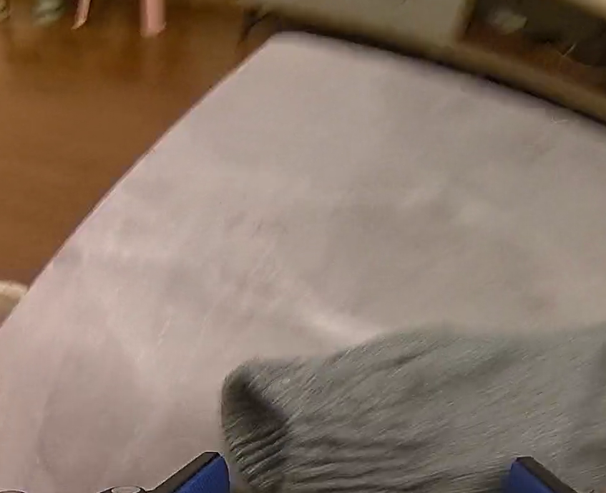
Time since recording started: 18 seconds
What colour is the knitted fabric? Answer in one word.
Grey
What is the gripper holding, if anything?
The gripper does not appear to be holding anything.
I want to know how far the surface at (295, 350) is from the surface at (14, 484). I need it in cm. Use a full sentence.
As the crow flies, the surface at (295, 350) to the surface at (14, 484) is 14.0 centimeters.
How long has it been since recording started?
It has been 18 seconds since recording started.
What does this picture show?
A knitted garment with a ribbed edge lies on a broad, pale surface with a wooden floor behind it, and the tips of a gripper show at the bottom edge.
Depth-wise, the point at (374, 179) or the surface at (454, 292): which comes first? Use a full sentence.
Comparing the point at (374, 179) and the surface at (454, 292), the smaller distance from the camera belongs to the surface at (454, 292).
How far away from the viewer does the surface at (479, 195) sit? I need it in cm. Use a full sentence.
Seen from the camera, the surface at (479, 195) lies at a depth of 35.5 centimeters.
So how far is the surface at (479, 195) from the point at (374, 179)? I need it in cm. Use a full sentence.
The Euclidean distance from the surface at (479, 195) to the point at (374, 179) measures 7.4 centimeters.
